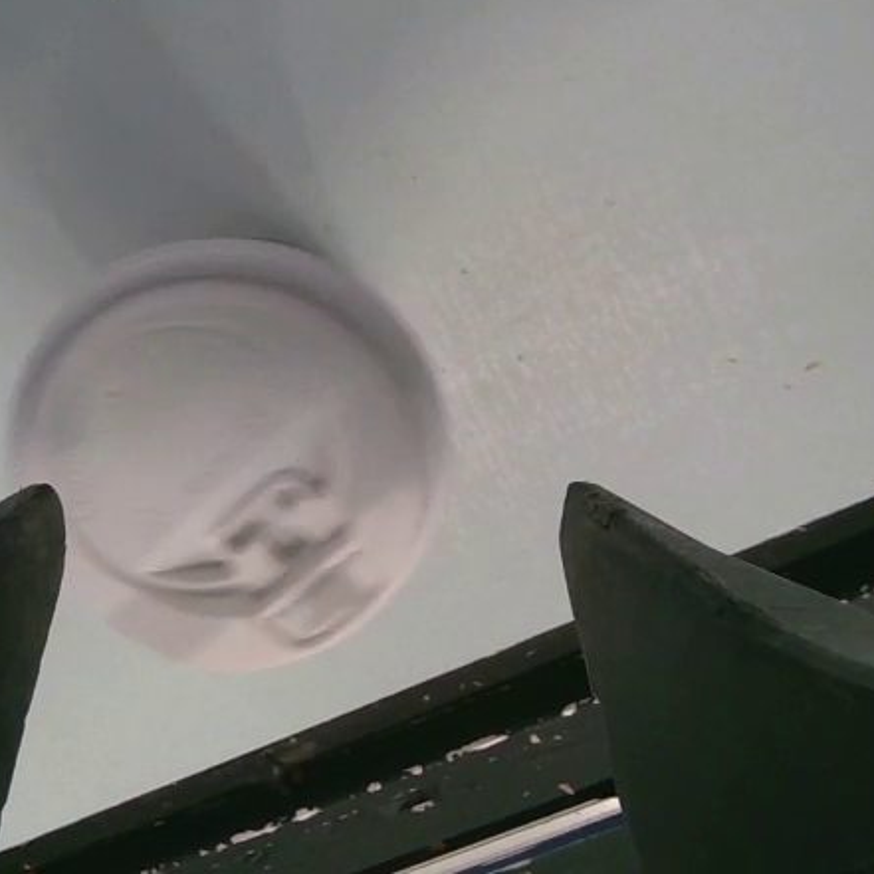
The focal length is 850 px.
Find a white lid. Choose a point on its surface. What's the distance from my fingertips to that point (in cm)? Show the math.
Where the fingertips would meet: at (310, 503), depth ~ 14.9 cm
White lid: at (230, 413), depth ~ 16.1 cm
Ahead = object depth - fingertip depth = 16.1 - 14.9 = 1.2 cm
Right of the fingertips ~ -1.5 cm
Down from the fingertips ~ -1.6 cm
Straight-line distance = sqrt(ahead**2 + right**2 + down**2) = sqrt(1.2**2 + (-1.5)**2 + (-1.6)**2) = 2.5 cm
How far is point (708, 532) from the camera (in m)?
0.29
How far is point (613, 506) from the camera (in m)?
0.13
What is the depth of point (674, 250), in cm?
25.2
